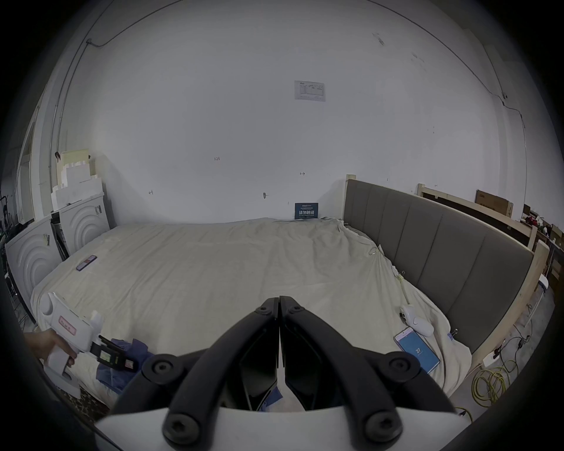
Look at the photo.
Point (151, 180) appears at a camera distance of one hundred seven centimetres.
Point (329, 83) appears at a camera distance of ninety-one centimetres.
Point (279, 255) appears at a camera distance of seventy-one centimetres.
Point (290, 260) appears at a camera distance of sixty-eight centimetres.
Point (209, 207) appears at a camera distance of one hundred nineteen centimetres.
Point (349, 309) appears at a camera distance of forty-two centimetres.
The camera sees point (206, 216) at a depth of one hundred twenty-one centimetres.
Point (206, 216) and point (151, 180) are sixty centimetres apart.
